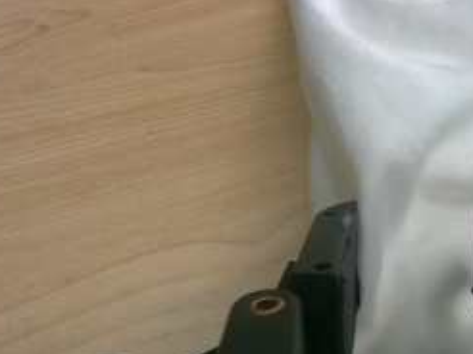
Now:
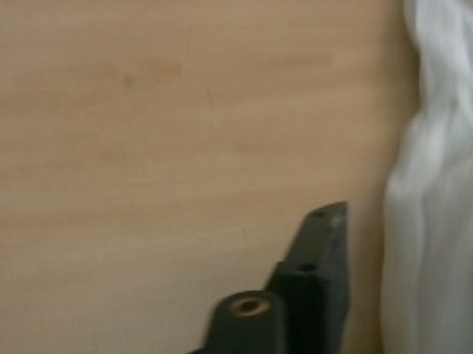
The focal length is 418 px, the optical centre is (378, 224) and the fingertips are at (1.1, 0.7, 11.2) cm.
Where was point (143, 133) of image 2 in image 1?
[59, 69]
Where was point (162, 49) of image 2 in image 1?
[71, 1]
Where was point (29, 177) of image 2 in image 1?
out of view
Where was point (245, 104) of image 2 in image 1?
[147, 35]
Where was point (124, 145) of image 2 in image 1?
[43, 80]
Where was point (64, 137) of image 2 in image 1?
out of view
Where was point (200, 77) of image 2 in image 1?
[107, 19]
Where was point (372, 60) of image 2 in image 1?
out of view
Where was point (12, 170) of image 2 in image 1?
out of view
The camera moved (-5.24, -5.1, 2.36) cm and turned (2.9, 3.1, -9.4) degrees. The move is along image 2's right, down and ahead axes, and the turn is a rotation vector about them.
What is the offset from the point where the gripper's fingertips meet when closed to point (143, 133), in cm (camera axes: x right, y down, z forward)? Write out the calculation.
Same point in image 1: (59, 69)
Lens distortion: small
With the camera's turn undone = (59, 69) rotated by (-2.9, -3.1, 9.4) degrees = (58, 34)
Disparity in y = 34 - 133 = -99 px
Pixels from centre = 34 - 224 = -190 px
Depth = (focal length * move down - pixels from centre * move ahead) / disparity = (418 * (-5.1) - (-190) * 2.36) / (-99) = (-2131.8 - (-448.4)) / (-99) = -1683.4 / (-99) = 17.0 cm
Right of the camera = (x - centre x) * depth / focal length = (143 - 378) * 17.0 / 418 = -9.6 cm
Down from the camera = (y - centre y) * depth / focal length = (133 - 224) * 17.0 / 418 = -3.7 cm
From the fingertips = (right, down, depth) - fingertips = (-9.6, -3.7, 17.0) - (1.1, 0.7, 11.2) = (-10.7, -4.4, 5.8) cm
If I closed now, would that point be between the fingertips? no
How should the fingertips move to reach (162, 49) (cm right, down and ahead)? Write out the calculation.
Same point in image 1: (71, 1)
Lens distortion: small
With the camera's turn undone = (71, 1) rotated by (-2.9, -3.1, 9.4) degrees = (84, -30)
Disparity in y = -30 - 49 = -79 px
Pixels from centre = -30 - 224 = -254 px
Depth = (focal length * move down - pixels from centre * move ahead) / disparity = (418 * (-5.1) - (-254) * 2.36) / (-79) = (-2131.8 - (-599.44)) / (-79) = -1532.36 / (-79) = 19.4 cm
Right of the camera ≈ -10.2 cm
Down from the camera ≈ -8.2 cm
From the fingertips = (right, down, depth) - fingertips = (-10.2, -8.2, 19.4) - (1.1, 0.7, 11.2) = (-11.3, -8.9, 8.2) cm
If I closed now, would that point be between the fingertips? no
